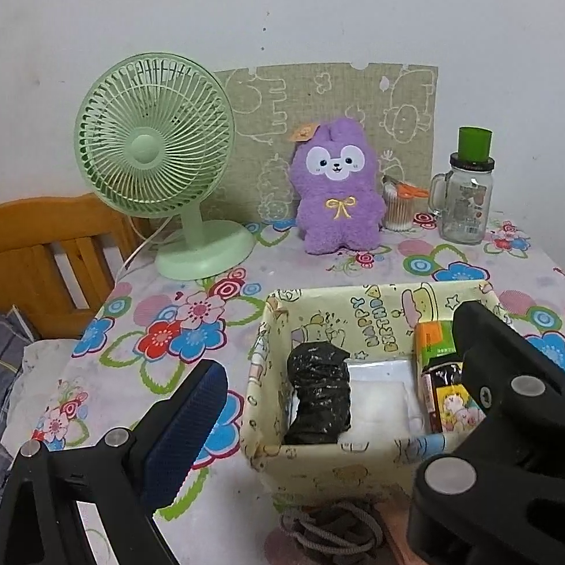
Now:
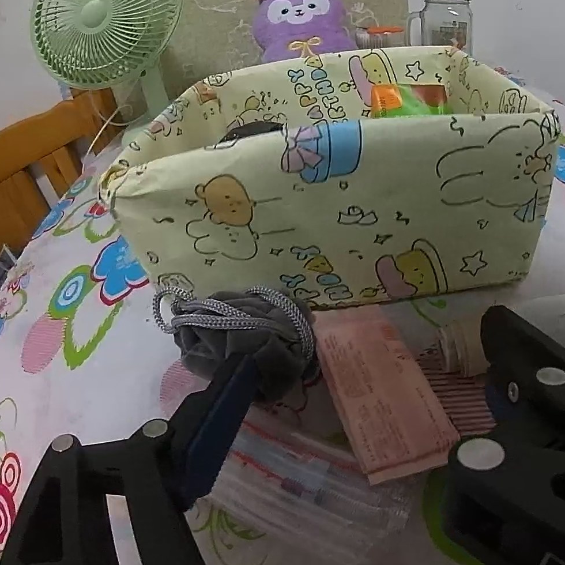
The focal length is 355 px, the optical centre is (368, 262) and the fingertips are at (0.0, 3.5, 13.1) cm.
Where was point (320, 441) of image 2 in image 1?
out of view
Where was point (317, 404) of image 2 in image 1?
[383, 559]
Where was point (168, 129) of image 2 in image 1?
[265, 367]
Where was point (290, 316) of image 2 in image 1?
[372, 529]
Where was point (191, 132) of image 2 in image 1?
[275, 358]
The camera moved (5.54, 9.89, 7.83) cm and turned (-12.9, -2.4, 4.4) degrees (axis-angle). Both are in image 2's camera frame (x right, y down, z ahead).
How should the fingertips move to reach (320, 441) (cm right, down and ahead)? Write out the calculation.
Same point in image 1: out of view, so can't triangulate
Depth by eye ≈ 12.0 cm
Right of the camera ≈ -1.8 cm
Down from the camera ≈ 6.7 cm
From the fingertips = (right, down, depth) − fingertips = (-1.8, 6.7, 12.0) − (0.0, 3.5, 13.1) = (-1.8, 3.2, -1.1) cm
Would the fingertips close on that exact spot? no
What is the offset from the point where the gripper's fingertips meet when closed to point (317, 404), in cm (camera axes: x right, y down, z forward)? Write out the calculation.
Same point in image 1: (383, 559)
Lens distortion: too large to triangulate
Depth by eye ≈ 14.7 cm
Right of the camera ≈ -2.2 cm
Down from the camera ≈ 6.3 cm
From the fingertips = (right, down, depth) − fingertips = (-2.2, 6.3, 14.7) − (0.0, 3.5, 13.1) = (-2.2, 2.8, 1.6) cm
Would the fingertips close on that exact spot? no
